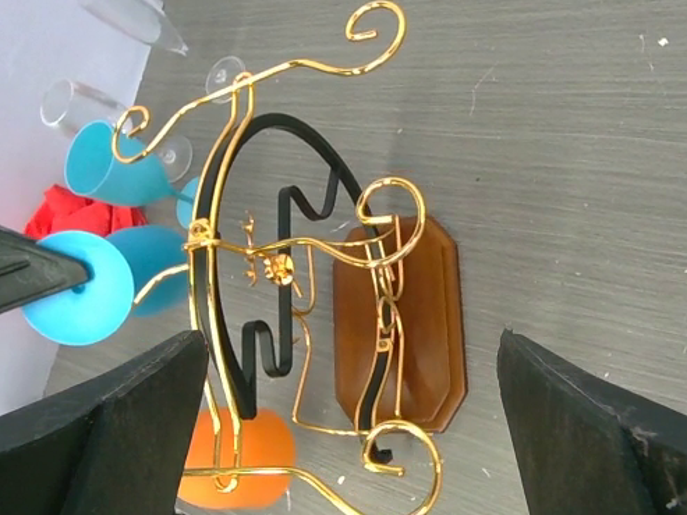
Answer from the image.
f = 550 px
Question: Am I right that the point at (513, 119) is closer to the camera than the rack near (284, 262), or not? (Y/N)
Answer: N

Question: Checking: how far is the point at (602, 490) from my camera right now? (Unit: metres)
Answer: 0.083 m, roughly.

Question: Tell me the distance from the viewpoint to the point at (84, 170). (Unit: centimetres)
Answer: Depth: 62.4 cm.

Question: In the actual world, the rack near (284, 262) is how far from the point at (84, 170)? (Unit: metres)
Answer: roughly 0.364 m

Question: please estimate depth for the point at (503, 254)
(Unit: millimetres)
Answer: Depth: 520 mm.

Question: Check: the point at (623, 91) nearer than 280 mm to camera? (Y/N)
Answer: N

